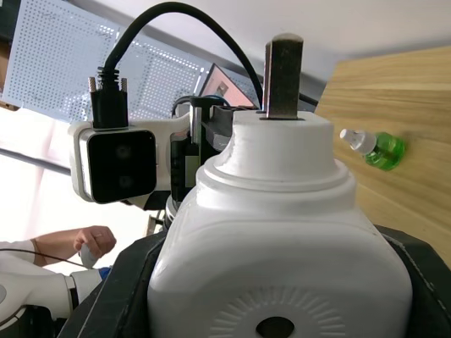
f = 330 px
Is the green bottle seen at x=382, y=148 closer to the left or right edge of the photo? right
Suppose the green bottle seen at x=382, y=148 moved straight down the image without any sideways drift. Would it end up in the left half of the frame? no
